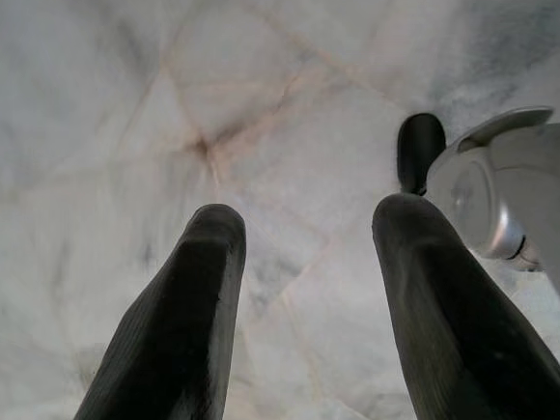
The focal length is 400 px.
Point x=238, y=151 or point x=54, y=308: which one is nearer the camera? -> Point x=238, y=151.
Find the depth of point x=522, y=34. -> ~55.3 centimeters.
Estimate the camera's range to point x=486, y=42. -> ~56.2 centimeters.
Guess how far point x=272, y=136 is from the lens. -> ~63.2 centimeters.
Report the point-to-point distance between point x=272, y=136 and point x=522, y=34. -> ~39.4 centimeters.
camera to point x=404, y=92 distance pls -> ~59.1 centimeters.
